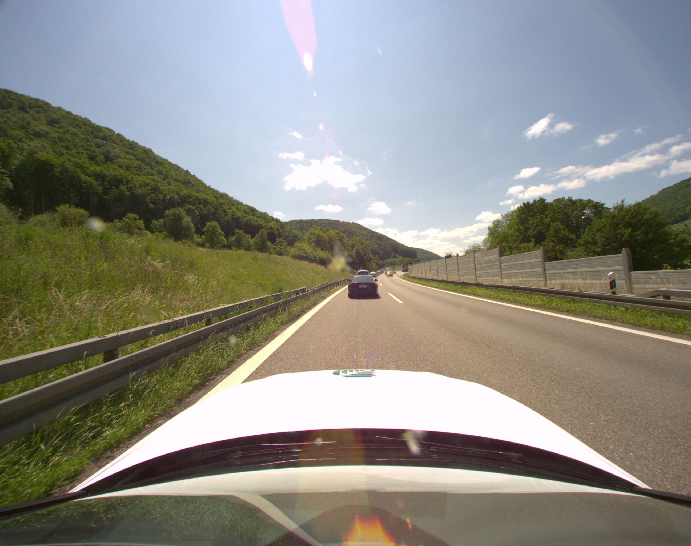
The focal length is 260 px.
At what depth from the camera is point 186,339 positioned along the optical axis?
3.83 m

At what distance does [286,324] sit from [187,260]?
353 inches

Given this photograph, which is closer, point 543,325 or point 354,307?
point 543,325

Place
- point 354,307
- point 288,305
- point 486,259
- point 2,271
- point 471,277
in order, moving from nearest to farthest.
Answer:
point 2,271 < point 288,305 < point 354,307 < point 486,259 < point 471,277

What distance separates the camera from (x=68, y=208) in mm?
60965

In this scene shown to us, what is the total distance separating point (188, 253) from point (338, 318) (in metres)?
10.7

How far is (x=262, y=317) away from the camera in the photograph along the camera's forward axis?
264 inches

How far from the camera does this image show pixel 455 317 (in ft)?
28.5

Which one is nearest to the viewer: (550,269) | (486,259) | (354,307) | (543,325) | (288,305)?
(543,325)

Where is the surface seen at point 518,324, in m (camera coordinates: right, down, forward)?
(4.72, 1.47, 7.26)

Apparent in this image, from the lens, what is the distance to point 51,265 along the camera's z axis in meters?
6.25

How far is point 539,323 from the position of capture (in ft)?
23.9

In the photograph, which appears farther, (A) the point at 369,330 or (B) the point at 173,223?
(B) the point at 173,223

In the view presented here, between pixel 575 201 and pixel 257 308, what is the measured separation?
62549 mm

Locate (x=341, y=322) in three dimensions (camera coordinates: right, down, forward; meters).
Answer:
(-0.28, 1.57, 8.14)

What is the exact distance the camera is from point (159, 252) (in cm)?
1270

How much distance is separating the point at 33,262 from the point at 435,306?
40.0ft

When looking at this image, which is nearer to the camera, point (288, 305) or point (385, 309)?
point (288, 305)

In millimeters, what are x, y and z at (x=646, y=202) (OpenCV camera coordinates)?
(36567, -8370, 31947)

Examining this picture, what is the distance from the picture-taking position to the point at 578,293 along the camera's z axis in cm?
882

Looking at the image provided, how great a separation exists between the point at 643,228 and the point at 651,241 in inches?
66.0

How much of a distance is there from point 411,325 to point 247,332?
4.38 metres

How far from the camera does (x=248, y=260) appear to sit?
23.3m
